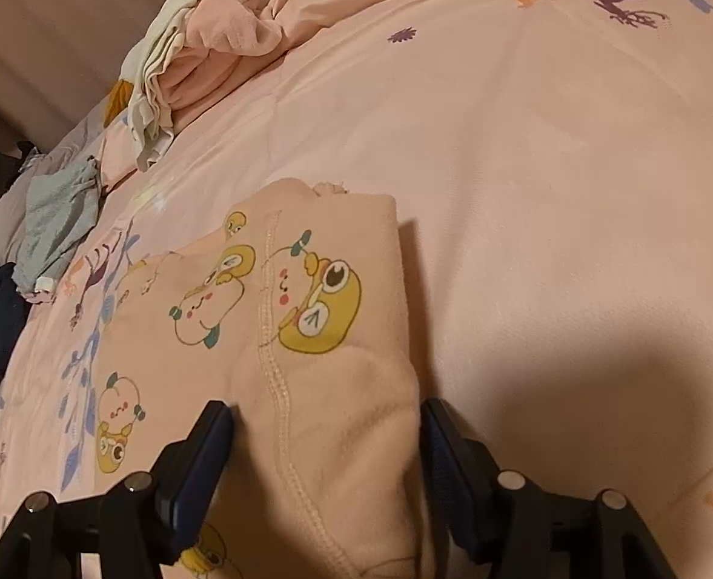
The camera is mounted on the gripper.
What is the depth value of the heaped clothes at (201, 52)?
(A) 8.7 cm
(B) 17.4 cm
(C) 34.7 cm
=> (C) 34.7 cm
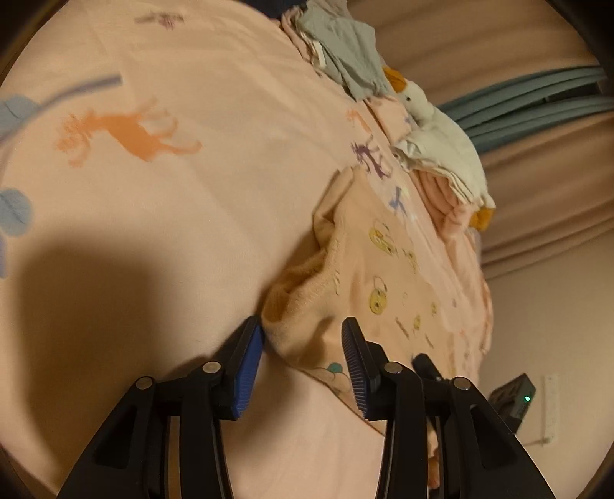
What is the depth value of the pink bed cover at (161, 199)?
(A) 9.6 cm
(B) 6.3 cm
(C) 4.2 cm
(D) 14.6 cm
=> (A) 9.6 cm
